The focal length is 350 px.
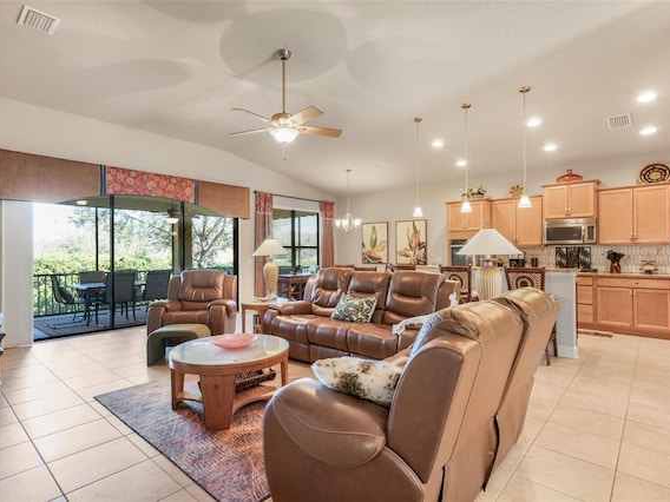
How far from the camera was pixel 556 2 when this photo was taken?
283 centimetres

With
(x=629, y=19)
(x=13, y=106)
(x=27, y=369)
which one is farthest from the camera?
(x=13, y=106)

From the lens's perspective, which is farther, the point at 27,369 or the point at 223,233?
the point at 223,233

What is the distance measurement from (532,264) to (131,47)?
658 centimetres

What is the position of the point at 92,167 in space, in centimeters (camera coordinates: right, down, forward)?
(-354, -122, 521)

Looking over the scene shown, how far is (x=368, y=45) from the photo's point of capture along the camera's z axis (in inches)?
135

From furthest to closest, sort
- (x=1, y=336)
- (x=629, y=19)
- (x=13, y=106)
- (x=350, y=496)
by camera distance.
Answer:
(x=13, y=106)
(x=629, y=19)
(x=1, y=336)
(x=350, y=496)

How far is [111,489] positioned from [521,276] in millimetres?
4122

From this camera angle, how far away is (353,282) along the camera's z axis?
4319 millimetres

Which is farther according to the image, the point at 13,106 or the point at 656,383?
the point at 13,106

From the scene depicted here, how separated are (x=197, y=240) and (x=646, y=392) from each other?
6633 millimetres

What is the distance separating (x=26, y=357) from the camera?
421 centimetres

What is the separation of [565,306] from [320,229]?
19.2 ft

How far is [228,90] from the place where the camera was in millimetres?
4376

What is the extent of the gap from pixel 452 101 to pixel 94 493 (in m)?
4.98

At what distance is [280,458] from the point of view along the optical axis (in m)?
1.59

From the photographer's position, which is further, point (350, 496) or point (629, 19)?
point (629, 19)

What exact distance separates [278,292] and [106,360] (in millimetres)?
3750

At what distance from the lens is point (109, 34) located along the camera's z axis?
3.32 m

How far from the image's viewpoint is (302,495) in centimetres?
152

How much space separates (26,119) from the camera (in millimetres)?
4704

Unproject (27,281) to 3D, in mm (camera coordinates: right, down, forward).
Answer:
(-4121, 403, 4791)

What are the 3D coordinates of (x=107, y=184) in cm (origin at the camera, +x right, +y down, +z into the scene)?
(-340, -100, 534)
